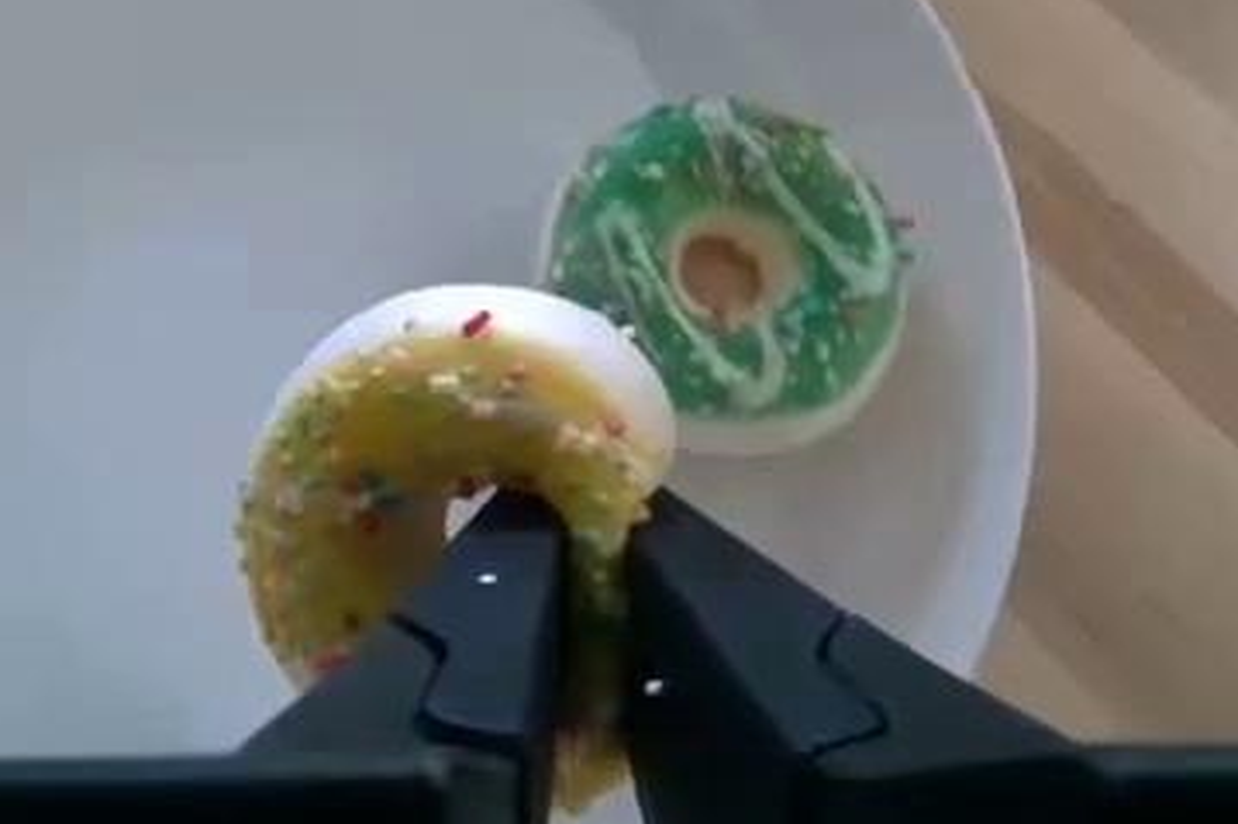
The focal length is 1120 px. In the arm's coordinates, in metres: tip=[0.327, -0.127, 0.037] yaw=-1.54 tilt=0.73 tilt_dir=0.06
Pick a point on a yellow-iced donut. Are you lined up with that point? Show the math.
Yellow-iced donut: at (415, 505)
Going straight down, the gripper lands at: (593, 520)
Gap right in the image ≈ -0.016 m
Gap up in the image ≈ -0.001 m
Image right, in the arm's axes = (cos(yaw), sin(yaw)) = (cos(-1.54), sin(-1.54)) = (0.031, -1.000)
Image up, in the arm's axes = (-sin(yaw), cos(yaw)) = (1.000, 0.031)
Move = gap right × image right + gap up × image up = -0.016 × (0.031, -1.000) + (-0.001) × (1.000, 0.031) = (-0.001, 0.016) m
New position = tip + move = (0.327, -0.127) + (-0.001, 0.016) = (0.326, -0.111) m
Length of the move = √((-0.001)² + 0.016²) = 0.016 m
Lined up (within 0.02 m)? 0.016 < 0.02, so yes
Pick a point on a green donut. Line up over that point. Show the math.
Green donut: at (725, 270)
Going straight down, the gripper lands at: (593, 520)
Gap right in the image ≈ 0.021 m
Gap up in the image ≈ 0.039 m
Image right, in the arm's axes = (cos(yaw), sin(yaw)) = (cos(-1.54), sin(-1.54)) = (0.031, -1.000)
Image up, in the arm's axes = (-sin(yaw), cos(yaw)) = (1.000, 0.031)
Move = gap right × image right + gap up × image up = 0.021 × (0.031, -1.000) + 0.039 × (1.000, 0.031) = (0.040, -0.020) m
New position = tip + move = (0.327, -0.127) + (0.040, -0.020) = (0.367, -0.147) m
Length of the move = √(0.040² + (-0.020)²) = 0.045 m
Lined up before the move (within 0.02 m)? 0.045 ≥ 0.02, so no
